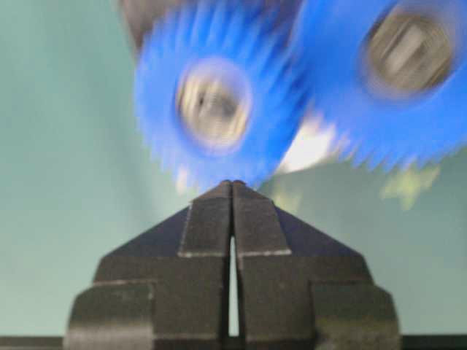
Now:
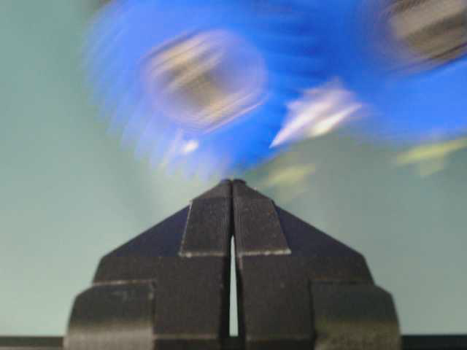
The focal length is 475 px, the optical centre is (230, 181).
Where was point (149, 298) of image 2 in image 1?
on the gripper
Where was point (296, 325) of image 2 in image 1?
on the gripper
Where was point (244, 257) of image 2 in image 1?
on the gripper
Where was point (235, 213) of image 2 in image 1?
on the gripper
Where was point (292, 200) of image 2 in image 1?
hidden
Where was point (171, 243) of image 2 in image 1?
on the gripper
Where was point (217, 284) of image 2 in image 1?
on the gripper
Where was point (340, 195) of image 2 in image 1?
hidden
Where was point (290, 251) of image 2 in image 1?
on the gripper
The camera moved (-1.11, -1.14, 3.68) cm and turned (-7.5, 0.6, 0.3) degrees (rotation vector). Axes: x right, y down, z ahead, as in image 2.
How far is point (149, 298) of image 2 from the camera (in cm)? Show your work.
Match in image 1: it moves with the camera, so can't triangulate
Estimated depth: about 7.9 cm
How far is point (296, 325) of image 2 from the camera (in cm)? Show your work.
Match in image 1: it moves with the camera, so can't triangulate
Estimated depth: about 7.8 cm
